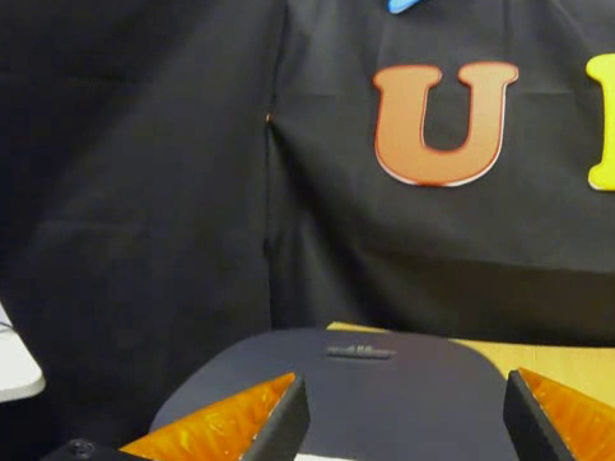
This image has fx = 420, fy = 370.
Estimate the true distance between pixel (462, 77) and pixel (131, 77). ~69.2 cm.
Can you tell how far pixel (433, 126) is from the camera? ~74.4 cm.
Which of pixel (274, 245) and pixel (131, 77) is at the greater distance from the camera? Pixel (274, 245).
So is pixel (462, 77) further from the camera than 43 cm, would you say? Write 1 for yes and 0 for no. 1
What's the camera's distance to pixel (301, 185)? ~93.6 cm.
